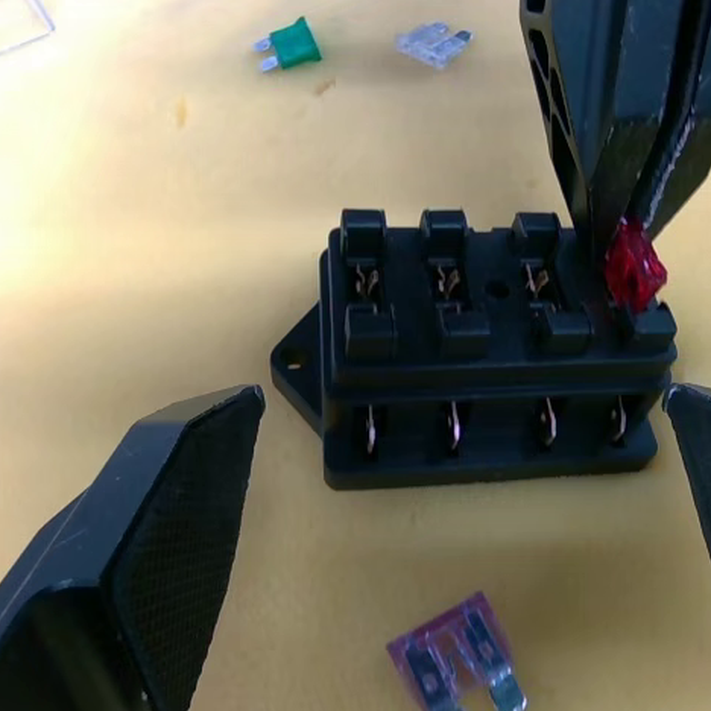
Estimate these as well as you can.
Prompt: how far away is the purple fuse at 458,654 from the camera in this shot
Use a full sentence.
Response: The distance between the lens and the purple fuse at 458,654 is 10.5 cm.

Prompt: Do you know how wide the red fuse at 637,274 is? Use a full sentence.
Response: The breadth of the red fuse at 637,274 is about 1.0 cm.

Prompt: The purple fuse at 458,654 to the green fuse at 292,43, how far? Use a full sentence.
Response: As the crow flies, the purple fuse at 458,654 to the green fuse at 292,43 is 19.1 cm.

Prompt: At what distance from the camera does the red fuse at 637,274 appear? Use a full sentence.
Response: From the viewpoint of this photo, the red fuse at 637,274 is 10.7 cm away.

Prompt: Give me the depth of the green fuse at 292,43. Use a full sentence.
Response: The green fuse at 292,43 has a depth from the camera of 20.1 cm.

